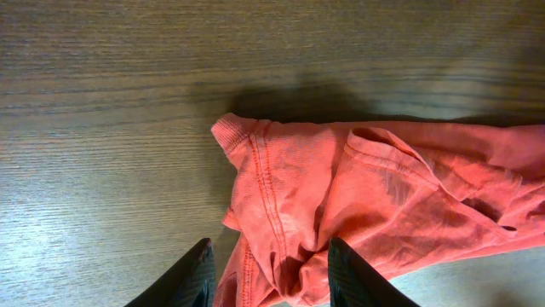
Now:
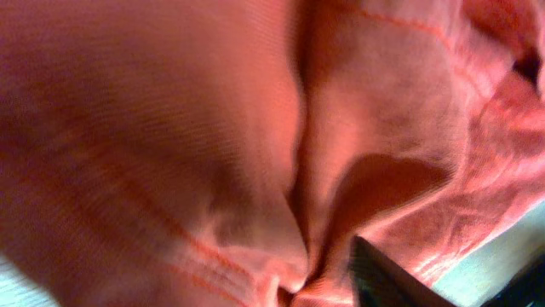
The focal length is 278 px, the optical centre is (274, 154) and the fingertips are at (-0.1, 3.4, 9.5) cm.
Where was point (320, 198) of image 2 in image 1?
[331, 215]
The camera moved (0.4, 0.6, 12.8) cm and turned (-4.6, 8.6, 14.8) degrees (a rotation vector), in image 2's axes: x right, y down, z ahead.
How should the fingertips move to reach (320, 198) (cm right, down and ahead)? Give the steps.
In image 1: (331, 215)
Lens distortion: small
Corrected for the turn = (331, 215) rotated by (4.6, -8.6, -14.8) degrees = (299, 180)
Disparity in x = 299 - 320 = -21 px
Pixels from centre = 299 - 274 = 25 px
Depth = (focal length · move right - pixels from centre · move ahead) / disparity = (278 · 0.4 - 25 · 12.8) / (-21) = (111.2 - 320) / (-21) = -208.8 / (-21) = 9.9 cm
Right of the camera = (x - centre x) · depth / focal length = (320 - 274) · 9.9 / 278 = 1.6 cm
Down from the camera = (y - centre y) · depth / focal length = (198 - 154) · 9.9 / 278 = 1.6 cm
From the fingertips = (right, down, depth) - fingertips = (1.6, 1.6, 9.9) - (-0.1, 3.4, 9.5) = (1.7, -1.8, 0.4) cm
If I closed now, would that point be between the fingertips? maybe
